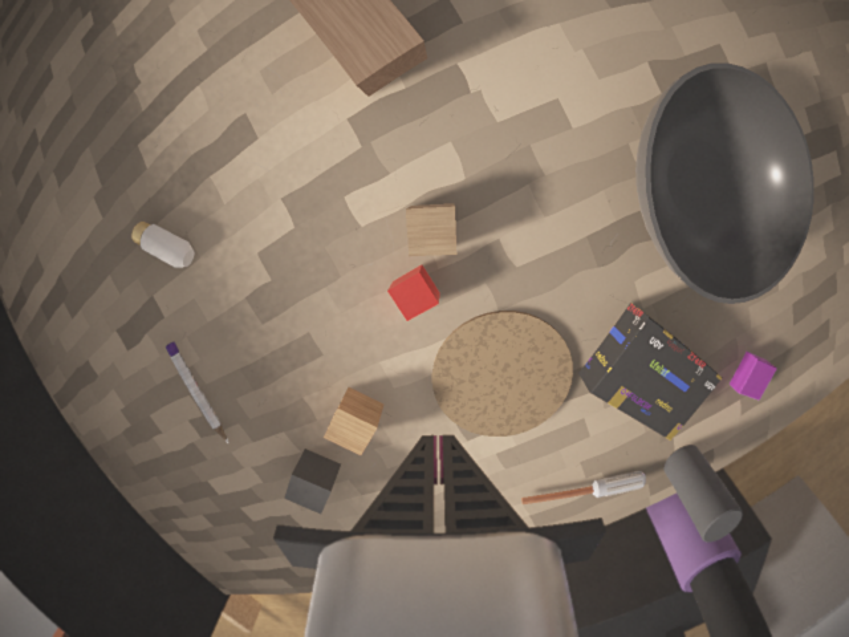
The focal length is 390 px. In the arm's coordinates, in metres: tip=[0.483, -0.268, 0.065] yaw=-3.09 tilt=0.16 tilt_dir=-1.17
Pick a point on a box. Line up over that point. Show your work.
Box: at (649, 374)
Going straight down, the gripper lands at: (444, 331)
Gap right in the picture ~ 0.134 m
Gap up in the picture ~ -0.020 m
Picture right, in the arm's axes = (cos(yaw), sin(yaw)) = (cos(-3.09), sin(-3.09)) = (-0.999, -0.052)
Picture up, in the arm's axes = (-sin(yaw), cos(yaw)) = (0.052, -0.999)
Move = gap right * picture right + gap up * picture up = 0.134 * (-0.999, -0.052) + (-0.020) * (0.052, -0.999) = (-0.135, 0.013) m
Target = tip + move = (0.483, -0.268) + (-0.135, 0.013) = (0.348, -0.255) m
Length of the move = sqrt((-0.135)**2 + 0.013**2) = 0.136 m
Lined up already (within 0.02 m)? 0.136 >= 0.02, so no
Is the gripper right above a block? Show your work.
Block: at (431, 230)
Going straight down, the gripper lands at: (444, 331)
Gap right in the picture ~ -0.004 m
Gap up in the picture ~ 0.069 m
Picture right, in the arm's axes = (cos(yaw), sin(yaw)) = (cos(-3.09), sin(-3.09)) = (-0.999, -0.052)
Picture up, in the arm's axes = (-sin(yaw), cos(yaw)) = (0.052, -0.999)
Move = gap right * picture right + gap up * picture up = -0.004 * (-0.999, -0.052) + 0.069 * (0.052, -0.999) = (0.008, -0.069) m
Target = tip + move = (0.483, -0.268) + (0.008, -0.069) = (0.491, -0.337) m
Length of the move = sqrt(0.008**2 + (-0.069)**2) = 0.069 m
Lined up (within 0.02 m)? 0.069 >= 0.02, so no
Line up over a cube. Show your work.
Cube: at (414, 292)
Going straight down, the gripper lands at: (444, 331)
Gap right in the picture ~ -0.016 m
Gap up in the picture ~ 0.033 m
Picture right, in the arm's axes = (cos(yaw), sin(yaw)) = (cos(-3.09), sin(-3.09)) = (-0.999, -0.052)
Picture up, in the arm's axes = (-sin(yaw), cos(yaw)) = (0.052, -0.999)
Move = gap right * picture right + gap up * picture up = -0.016 * (-0.999, -0.052) + 0.033 * (0.052, -0.999) = (0.018, -0.032) m
Target = tip + move = (0.483, -0.268) + (0.018, -0.032) = (0.501, -0.300) m
Length of the move = sqrt(0.018**2 + (-0.032)**2) = 0.037 m
Lined up already (within 0.02 m)? 0.037 >= 0.02, so no
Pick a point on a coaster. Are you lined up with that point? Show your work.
Coaster: at (502, 373)
Going straight down, the gripper lands at: (444, 331)
Gap right in the picture ~ 0.038 m
Gap up in the picture ~ -0.029 m
Picture right, in the arm's axes = (cos(yaw), sin(yaw)) = (cos(-3.09), sin(-3.09)) = (-0.999, -0.052)
Picture up, in the arm's axes = (-sin(yaw), cos(yaw)) = (0.052, -0.999)
Move = gap right * picture right + gap up * picture up = 0.038 * (-0.999, -0.052) + (-0.029) * (0.052, -0.999) = (-0.039, 0.027) m
Target = tip + move = (0.483, -0.268) + (-0.039, 0.027) = (0.444, -0.241) m
Length of the move = sqrt((-0.039)**2 + 0.027**2) = 0.047 m
Lined up (within 0.02 m)? 0.047 >= 0.02, so no
